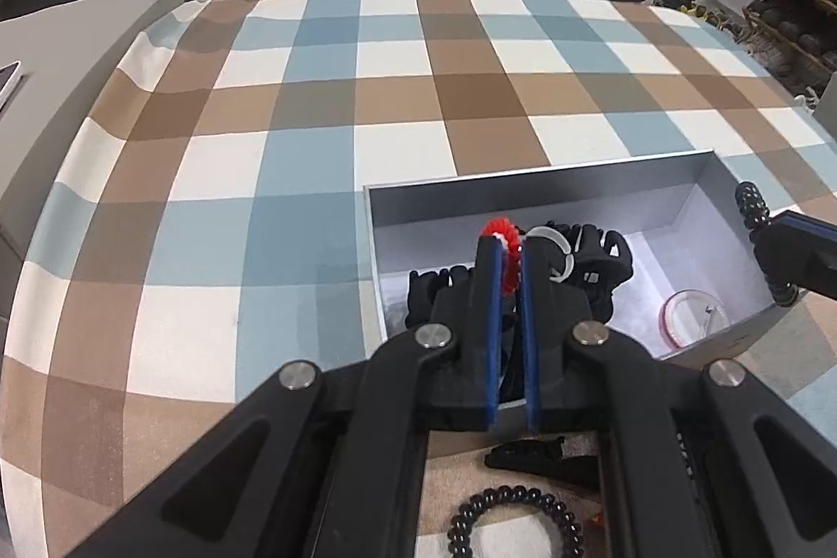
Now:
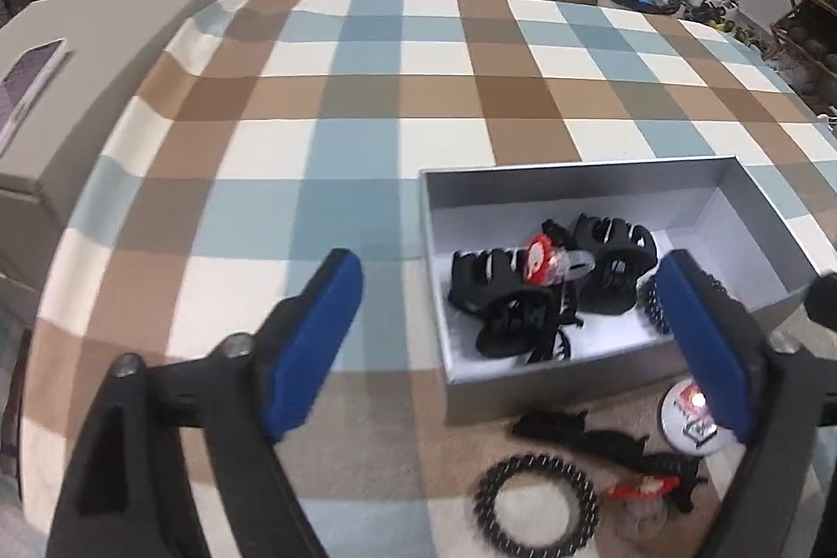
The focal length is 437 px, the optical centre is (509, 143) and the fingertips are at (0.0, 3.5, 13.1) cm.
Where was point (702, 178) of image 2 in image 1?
[679, 174]
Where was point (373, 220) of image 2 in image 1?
[328, 237]
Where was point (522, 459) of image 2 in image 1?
[496, 491]
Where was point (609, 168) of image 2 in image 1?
[577, 171]
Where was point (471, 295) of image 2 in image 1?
[427, 318]
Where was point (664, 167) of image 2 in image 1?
[638, 166]
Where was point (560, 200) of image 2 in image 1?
[526, 208]
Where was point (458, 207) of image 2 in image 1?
[410, 222]
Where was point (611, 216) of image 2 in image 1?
[582, 222]
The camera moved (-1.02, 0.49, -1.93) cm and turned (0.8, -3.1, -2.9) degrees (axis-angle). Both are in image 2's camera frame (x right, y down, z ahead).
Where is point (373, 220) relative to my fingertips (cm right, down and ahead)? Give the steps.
In image 1: (328, 237)
Lens distortion: too large to triangulate
Depth by eye ≈ 24.3 cm
Right of the camera ≈ -8.0 cm
Down from the camera ≈ 4.5 cm
From the fingertips = (right, down, depth) - fingertips = (-8.0, 4.5, 24.3) - (0.0, 3.5, 13.1) = (-8.0, 1.0, 11.2) cm
Would the fingertips close on that exact spot? no
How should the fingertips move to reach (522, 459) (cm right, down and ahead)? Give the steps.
In image 1: (496, 491)
Lens distortion: too large to triangulate
Depth by eye ≈ 14.7 cm
Right of the camera ≈ 0.5 cm
Down from the camera ≈ 13.1 cm
From the fingertips = (right, down, depth) - fingertips = (0.5, 13.1, 14.7) - (0.0, 3.5, 13.1) = (0.5, 9.6, 1.6) cm
Would the fingertips close on that exact spot? no
